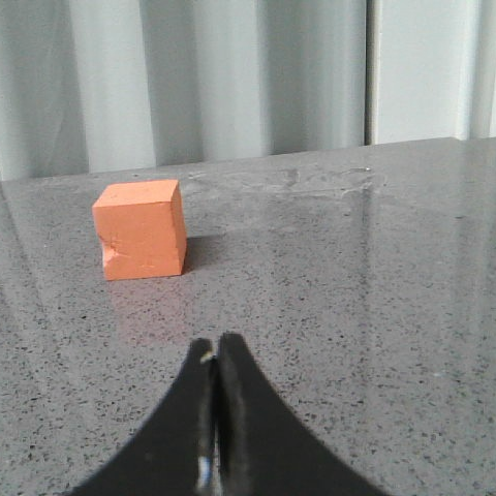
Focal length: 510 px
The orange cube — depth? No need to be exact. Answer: about 376 mm
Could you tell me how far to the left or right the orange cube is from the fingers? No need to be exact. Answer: left 61 mm
